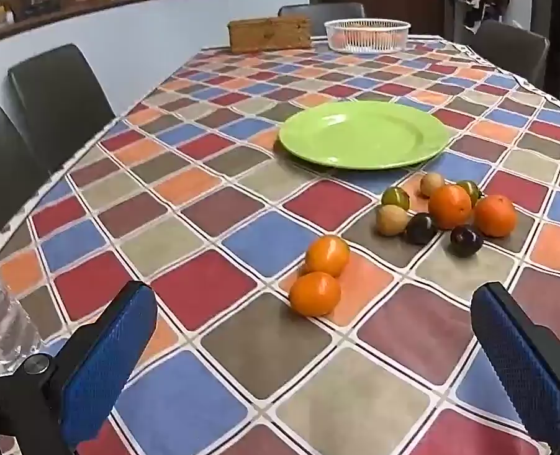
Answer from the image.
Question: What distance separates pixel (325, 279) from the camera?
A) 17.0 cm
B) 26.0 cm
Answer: B) 26.0 cm

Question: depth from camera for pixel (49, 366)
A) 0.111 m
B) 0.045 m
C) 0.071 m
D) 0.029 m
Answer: C) 0.071 m

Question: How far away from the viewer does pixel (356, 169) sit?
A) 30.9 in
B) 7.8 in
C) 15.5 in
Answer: C) 15.5 in

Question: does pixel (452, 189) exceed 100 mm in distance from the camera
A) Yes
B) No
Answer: A) Yes

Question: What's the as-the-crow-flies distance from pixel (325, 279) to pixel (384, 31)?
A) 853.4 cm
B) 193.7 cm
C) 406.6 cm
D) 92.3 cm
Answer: D) 92.3 cm

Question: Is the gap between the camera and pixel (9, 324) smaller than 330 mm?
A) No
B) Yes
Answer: B) Yes

